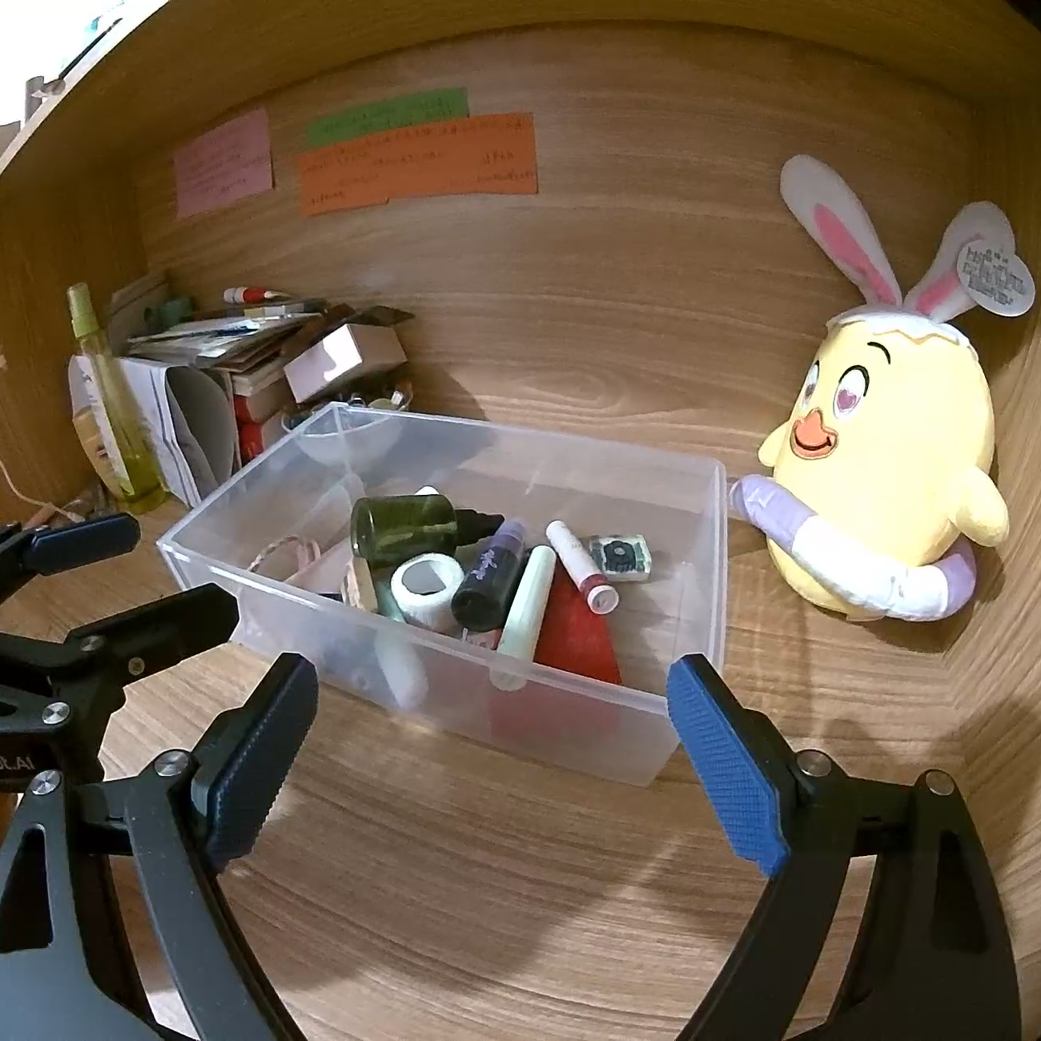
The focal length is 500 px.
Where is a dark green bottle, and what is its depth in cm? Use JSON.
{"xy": [393, 529], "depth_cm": 25.8}
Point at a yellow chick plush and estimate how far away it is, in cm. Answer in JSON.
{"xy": [878, 460], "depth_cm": 17.7}
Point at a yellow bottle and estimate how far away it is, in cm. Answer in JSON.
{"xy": [135, 468], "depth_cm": 36.1}
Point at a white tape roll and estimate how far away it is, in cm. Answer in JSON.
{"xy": [424, 583], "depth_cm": 25.6}
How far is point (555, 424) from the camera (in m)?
0.39
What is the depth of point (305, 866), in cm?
16.1
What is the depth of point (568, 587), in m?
0.26
